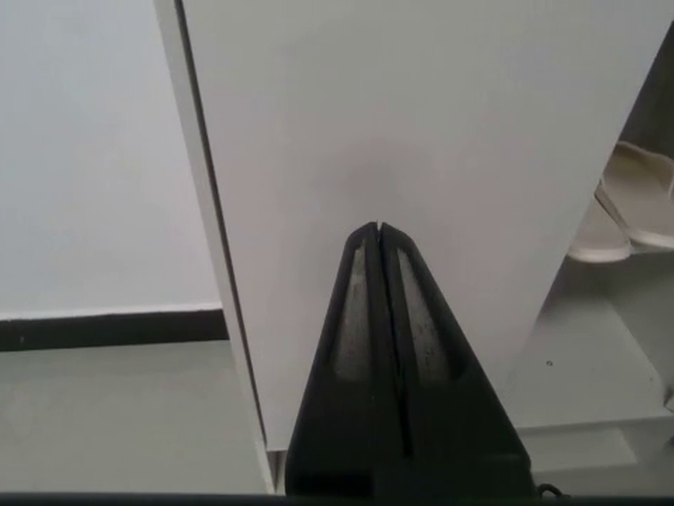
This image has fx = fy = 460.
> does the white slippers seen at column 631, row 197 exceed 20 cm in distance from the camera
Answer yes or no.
yes
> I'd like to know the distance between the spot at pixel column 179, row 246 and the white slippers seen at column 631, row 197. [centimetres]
Around 51.1 cm, point to point.
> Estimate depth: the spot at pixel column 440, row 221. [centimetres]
It's 27.6 cm away.
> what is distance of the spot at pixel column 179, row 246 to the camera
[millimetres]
595 mm.
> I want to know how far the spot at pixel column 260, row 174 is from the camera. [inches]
The depth is 9.4 in.
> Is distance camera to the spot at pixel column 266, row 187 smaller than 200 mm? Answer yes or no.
no
